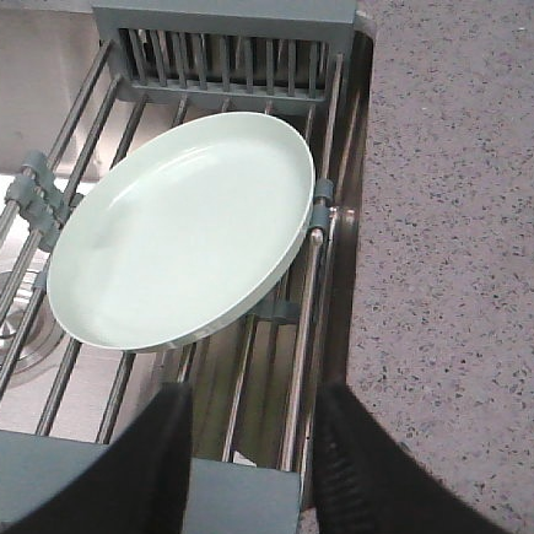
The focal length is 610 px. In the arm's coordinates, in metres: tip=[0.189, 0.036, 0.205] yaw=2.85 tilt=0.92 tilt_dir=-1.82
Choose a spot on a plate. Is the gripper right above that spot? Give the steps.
Plate: at (183, 233)
Spot straight below the gripper: (267, 528)
Offset right in the picture: about -0.053 m
Offset up in the picture: about 0.183 m
Picture right, in the arm's axes = (cos(yaw), sin(yaw)) = (cos(2.85), sin(2.85)) = (-0.958, 0.287)
Picture up, in the arm's axes = (-sin(yaw), cos(yaw)) = (-0.287, -0.958)
Move = offset right * picture right + offset up * picture up = -0.053 * (-0.958, 0.287) + 0.183 * (-0.287, -0.958) = (-0.002, -0.191) m
Goal = tip + move = (0.189, 0.036) + (-0.002, -0.191) = (0.187, -0.155) m
Length of the move = sqrt((-0.002)^2 + (-0.191)^2) = 0.191 m
Lined up (within 0.02 m)? 0.191 >= 0.02, so no
